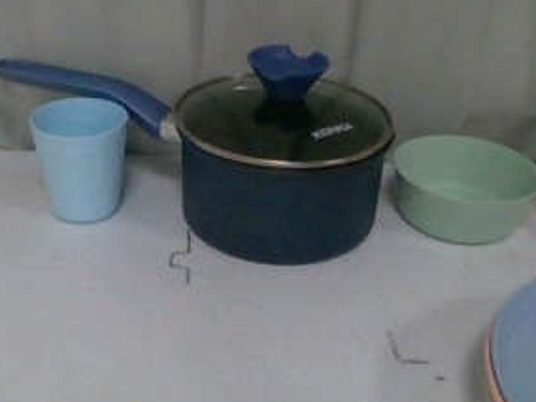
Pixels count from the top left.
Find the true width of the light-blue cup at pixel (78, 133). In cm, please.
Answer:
around 6.5 centimetres
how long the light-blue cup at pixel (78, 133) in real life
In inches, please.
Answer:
around 4.0 inches
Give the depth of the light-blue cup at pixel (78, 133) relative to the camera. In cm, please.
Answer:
around 62.8 centimetres
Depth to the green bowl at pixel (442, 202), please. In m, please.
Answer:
around 0.587 metres
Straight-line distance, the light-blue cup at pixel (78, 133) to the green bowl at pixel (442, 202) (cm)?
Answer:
around 29.9 centimetres
